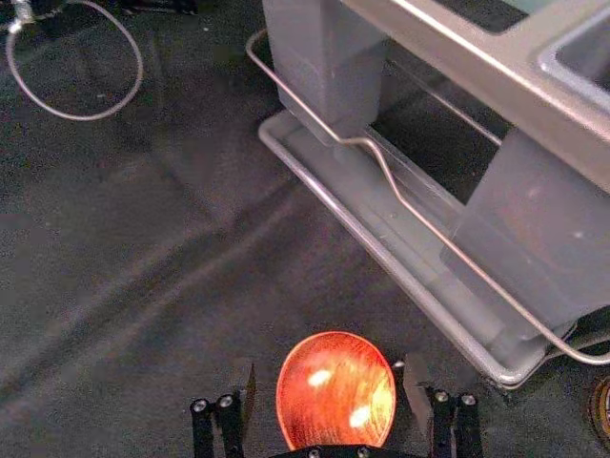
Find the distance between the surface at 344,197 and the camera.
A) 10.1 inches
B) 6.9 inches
A)
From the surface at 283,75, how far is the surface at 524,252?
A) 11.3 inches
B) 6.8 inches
B)
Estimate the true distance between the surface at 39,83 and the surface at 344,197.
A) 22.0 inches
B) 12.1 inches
B)
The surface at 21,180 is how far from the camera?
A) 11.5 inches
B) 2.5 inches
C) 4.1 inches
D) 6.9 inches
A)
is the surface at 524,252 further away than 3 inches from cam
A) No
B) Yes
B)
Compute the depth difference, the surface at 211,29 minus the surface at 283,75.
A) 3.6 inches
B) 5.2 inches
B)
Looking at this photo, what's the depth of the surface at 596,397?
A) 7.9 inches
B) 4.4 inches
A)
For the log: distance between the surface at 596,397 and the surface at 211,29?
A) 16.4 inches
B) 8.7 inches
A)
